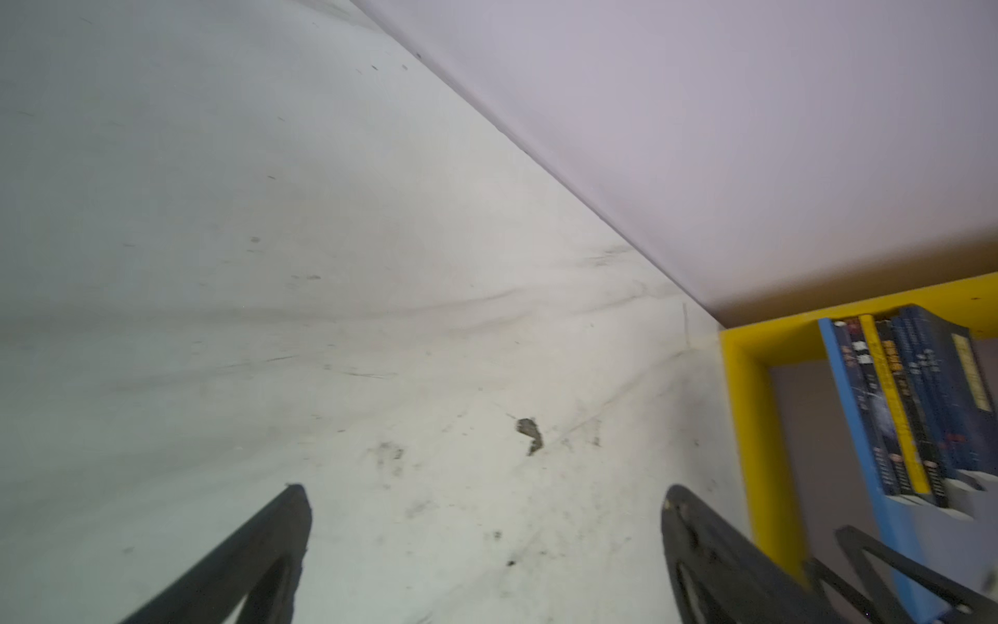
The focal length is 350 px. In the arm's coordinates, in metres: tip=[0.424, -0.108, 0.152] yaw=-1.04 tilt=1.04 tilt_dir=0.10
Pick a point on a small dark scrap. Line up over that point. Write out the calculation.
Small dark scrap: pixel (529, 432)
Spot straight below the gripper: (342, 497)
Offset right in the picture ≈ 0.143 m
Offset up in the picture ≈ 0.041 m
Picture right, in the arm's axes = (cos(yaw), sin(yaw)) = (cos(-1.04), sin(-1.04)) = (0.506, -0.862)
Picture up, in the arm's axes = (-sin(yaw), cos(yaw)) = (0.862, 0.506)
Move = offset right × picture right + offset up × picture up = 0.143 × (0.506, -0.862) + 0.041 × (0.862, 0.506) = (0.108, -0.103) m
New position = tip + move = (0.424, -0.108) + (0.108, -0.103) = (0.532, -0.211) m
Distance to move = √(0.108² + (-0.103)²) = 0.149 m
Lined up before the move (within 0.02 m)? 0.149 ≥ 0.02, so no
